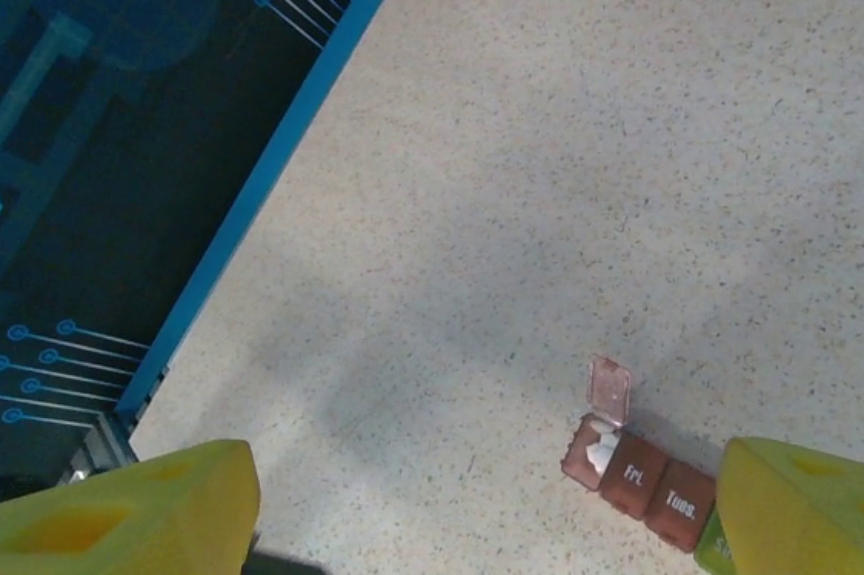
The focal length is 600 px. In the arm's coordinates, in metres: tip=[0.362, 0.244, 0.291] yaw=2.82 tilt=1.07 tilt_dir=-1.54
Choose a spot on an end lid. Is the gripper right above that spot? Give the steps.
End lid: pixel (609, 382)
Going straight down, the gripper lands at: (783, 545)
Gap right in the picture ≈ -0.064 m
Gap up in the picture ≈ 0.083 m
Picture right, in the arm's axes = (cos(yaw), sin(yaw)) = (cos(2.82), sin(2.82)) = (-0.949, 0.316)
Picture up, in the arm's axes = (-sin(yaw), cos(yaw)) = (-0.316, -0.949)
Move = gap right × picture right + gap up × picture up = -0.064 × (-0.949, 0.316) + 0.083 × (-0.316, -0.949) = (0.035, -0.099) m
New position = tip + move = (0.362, 0.244) + (0.035, -0.099) = (0.397, 0.145) m
Distance to move = √(0.035² + (-0.099)²) = 0.105 m
Lined up (within 0.02 m)? 0.105 ≥ 0.02, so no
